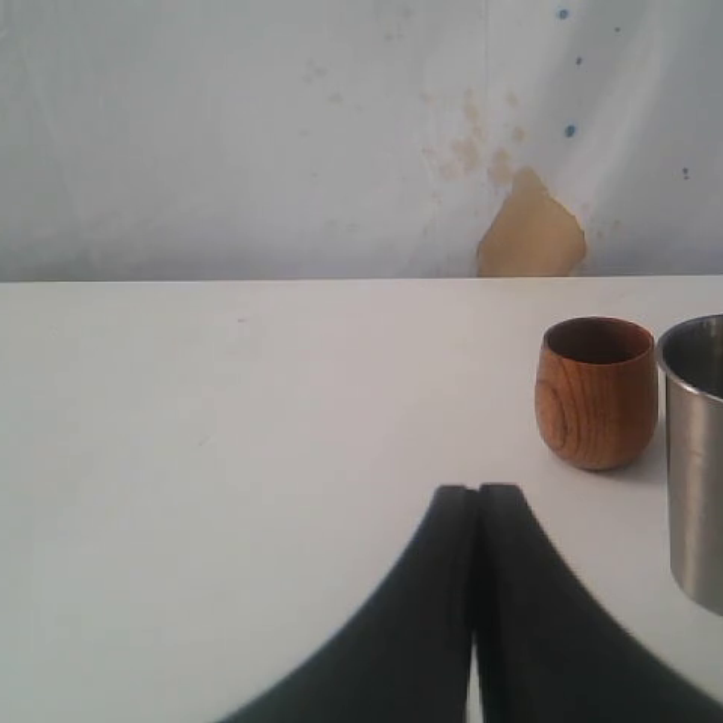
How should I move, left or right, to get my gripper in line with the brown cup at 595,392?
right
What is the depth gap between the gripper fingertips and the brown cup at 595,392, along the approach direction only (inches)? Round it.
11
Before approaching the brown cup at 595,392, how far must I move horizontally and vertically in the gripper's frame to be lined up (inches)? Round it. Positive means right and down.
(3, 4)
